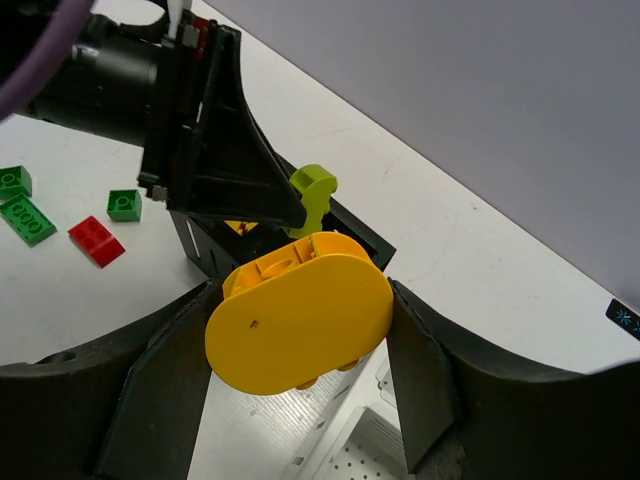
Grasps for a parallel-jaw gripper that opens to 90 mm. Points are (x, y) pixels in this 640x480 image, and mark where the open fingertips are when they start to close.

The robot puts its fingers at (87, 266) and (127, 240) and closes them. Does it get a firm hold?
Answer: Yes

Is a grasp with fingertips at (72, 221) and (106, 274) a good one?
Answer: Yes

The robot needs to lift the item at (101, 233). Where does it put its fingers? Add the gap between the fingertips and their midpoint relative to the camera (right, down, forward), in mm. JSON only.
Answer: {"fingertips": [[61, 252], [134, 234]], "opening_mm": 78, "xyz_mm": [-254, -3, 447]}

